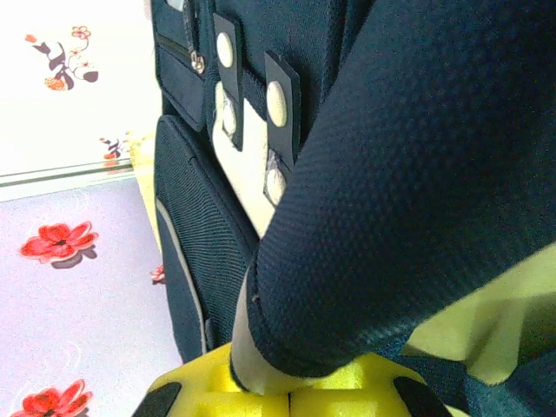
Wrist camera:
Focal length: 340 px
Let me know how far beyond the point at (96,69) the point at (58,334) sits along the viewing direction. [cm] No need to be exact. -> ~15 centimetres
What's the camera depth reading for the point at (65,360)? [cm] No need to be exact. -> ~56 centimetres
I wonder if the point at (517,346) is further away from the camera than the point at (73,382). True or false? -> false
am i right that the point at (234,380) is further from camera than the point at (393,208)
True or false? -> true
How far do you reckon the point at (73,382) is from the point at (234,380)? [cm] No need to be exact. -> ~65 centimetres
How far from the point at (393,208) is the point at (65,360)? [cm] No need to be exact. -> ~69 centimetres
